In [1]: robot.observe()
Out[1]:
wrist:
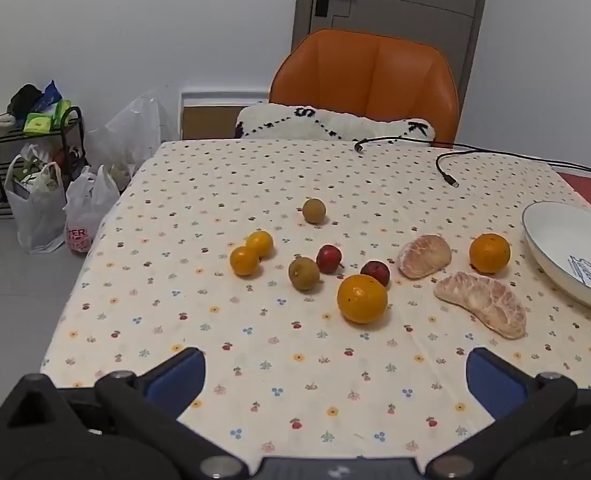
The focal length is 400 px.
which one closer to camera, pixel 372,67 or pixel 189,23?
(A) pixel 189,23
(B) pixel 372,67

B

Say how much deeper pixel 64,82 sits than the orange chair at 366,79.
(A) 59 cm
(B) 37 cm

A

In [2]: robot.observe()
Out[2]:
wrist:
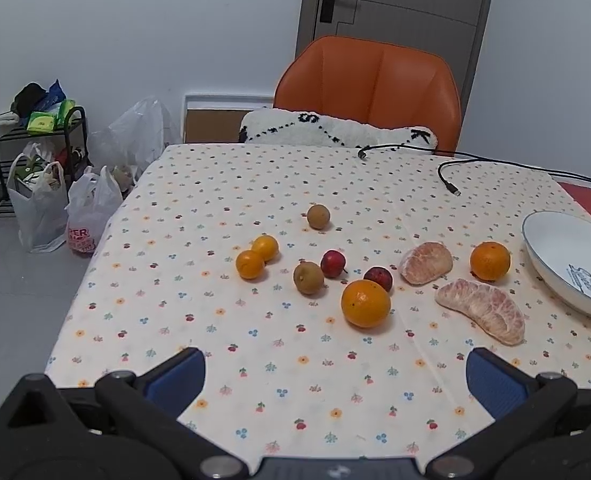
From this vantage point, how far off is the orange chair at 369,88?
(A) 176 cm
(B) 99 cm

B

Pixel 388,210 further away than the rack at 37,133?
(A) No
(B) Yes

A

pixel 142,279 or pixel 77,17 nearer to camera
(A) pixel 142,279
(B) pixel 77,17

A

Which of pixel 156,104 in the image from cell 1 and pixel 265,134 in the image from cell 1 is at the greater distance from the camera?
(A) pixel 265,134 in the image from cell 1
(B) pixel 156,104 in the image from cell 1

B

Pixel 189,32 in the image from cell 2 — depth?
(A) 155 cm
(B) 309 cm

A

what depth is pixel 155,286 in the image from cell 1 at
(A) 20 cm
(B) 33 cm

B

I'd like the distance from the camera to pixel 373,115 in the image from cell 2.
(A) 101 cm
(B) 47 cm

A

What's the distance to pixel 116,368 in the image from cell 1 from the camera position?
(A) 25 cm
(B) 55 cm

A

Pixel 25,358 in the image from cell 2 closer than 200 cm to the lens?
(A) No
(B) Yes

B

